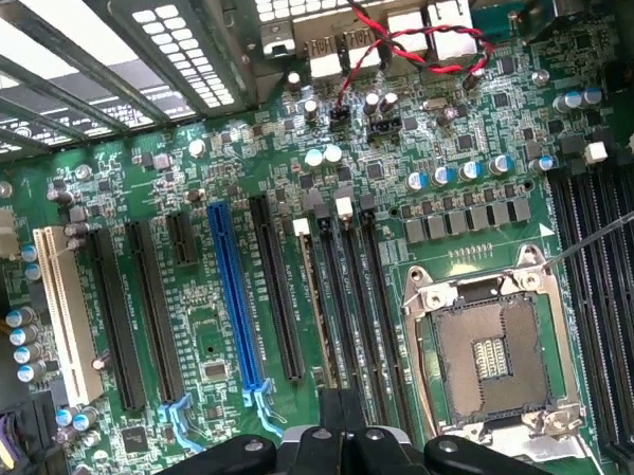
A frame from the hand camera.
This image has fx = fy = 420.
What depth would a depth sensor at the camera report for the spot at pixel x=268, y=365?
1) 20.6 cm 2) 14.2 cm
1
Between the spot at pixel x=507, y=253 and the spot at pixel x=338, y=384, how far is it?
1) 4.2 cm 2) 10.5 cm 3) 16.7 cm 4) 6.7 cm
2
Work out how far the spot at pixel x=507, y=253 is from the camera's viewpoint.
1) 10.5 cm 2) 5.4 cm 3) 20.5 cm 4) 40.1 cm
3
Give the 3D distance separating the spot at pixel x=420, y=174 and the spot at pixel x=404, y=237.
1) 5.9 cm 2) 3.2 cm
2
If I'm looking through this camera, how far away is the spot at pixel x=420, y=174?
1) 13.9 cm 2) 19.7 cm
2
